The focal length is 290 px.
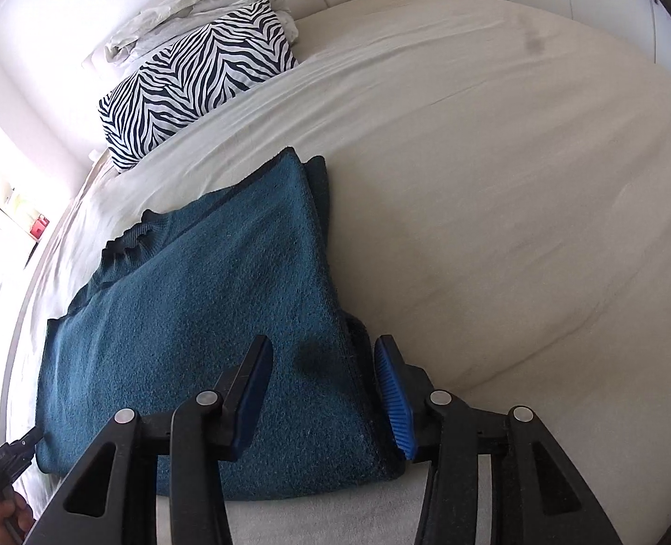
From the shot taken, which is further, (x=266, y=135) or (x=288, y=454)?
(x=266, y=135)

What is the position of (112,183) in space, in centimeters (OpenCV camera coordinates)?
(-59.1, -23.7, 57.1)

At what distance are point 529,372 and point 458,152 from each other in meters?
0.150

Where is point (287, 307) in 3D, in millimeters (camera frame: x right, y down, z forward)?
(-24, 17, 141)

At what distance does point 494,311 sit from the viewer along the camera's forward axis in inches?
4.56

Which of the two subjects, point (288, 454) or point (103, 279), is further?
point (103, 279)

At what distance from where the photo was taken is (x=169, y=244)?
0.792ft

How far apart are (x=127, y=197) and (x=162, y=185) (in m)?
0.139

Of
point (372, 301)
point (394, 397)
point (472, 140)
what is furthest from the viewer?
point (472, 140)

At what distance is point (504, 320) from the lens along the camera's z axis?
0.111 m

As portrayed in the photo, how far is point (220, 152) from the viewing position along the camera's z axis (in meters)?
0.324

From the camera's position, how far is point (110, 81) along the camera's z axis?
1.991 ft

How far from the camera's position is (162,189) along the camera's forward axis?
0.338 m

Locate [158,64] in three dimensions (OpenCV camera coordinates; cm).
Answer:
(-46.1, -55.1, 50.1)

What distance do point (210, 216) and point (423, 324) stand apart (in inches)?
7.36

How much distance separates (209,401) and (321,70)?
19.04 inches

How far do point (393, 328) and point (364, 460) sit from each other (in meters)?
0.061

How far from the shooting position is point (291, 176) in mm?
207

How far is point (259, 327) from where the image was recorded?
0.141 meters

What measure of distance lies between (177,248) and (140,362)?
0.098 meters

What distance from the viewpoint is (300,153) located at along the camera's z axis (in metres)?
0.245

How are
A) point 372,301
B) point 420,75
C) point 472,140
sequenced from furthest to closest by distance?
point 420,75 → point 472,140 → point 372,301
